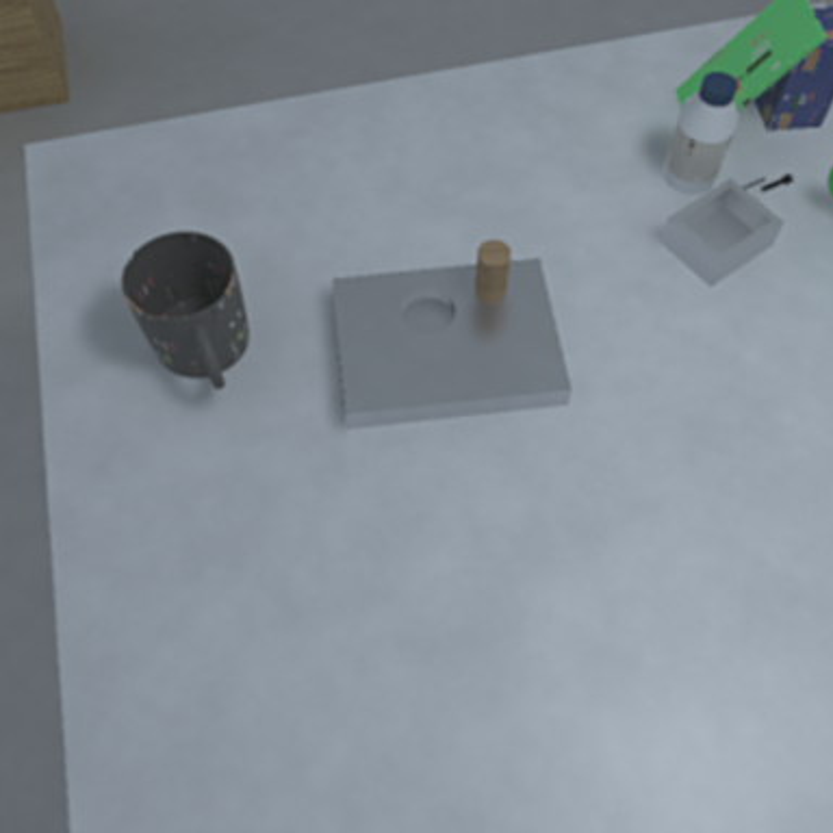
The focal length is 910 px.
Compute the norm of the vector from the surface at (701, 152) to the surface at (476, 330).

Approximately 26.9 cm.

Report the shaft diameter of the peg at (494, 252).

Approximately 2.7 cm.

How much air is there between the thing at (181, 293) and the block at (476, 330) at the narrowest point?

Approximately 7.2 cm.

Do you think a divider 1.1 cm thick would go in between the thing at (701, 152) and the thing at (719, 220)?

Yes.

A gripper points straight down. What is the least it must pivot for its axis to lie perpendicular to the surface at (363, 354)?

Approximately 0 deg.

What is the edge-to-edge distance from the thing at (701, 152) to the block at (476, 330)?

Approximately 16.9 cm.

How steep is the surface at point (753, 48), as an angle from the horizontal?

Approximately 53 deg.

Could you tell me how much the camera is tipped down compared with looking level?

Approximately 60 deg.

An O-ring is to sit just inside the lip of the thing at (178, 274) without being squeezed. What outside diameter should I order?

Approximately 8.3 cm.

